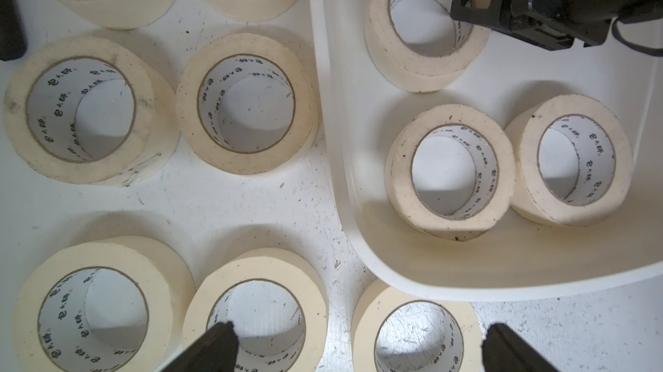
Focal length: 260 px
<question>Are the gripper fingertips closer than 30 inches to the cream art tape roll at (87,359)? Return a boolean.</question>
<answer>True</answer>
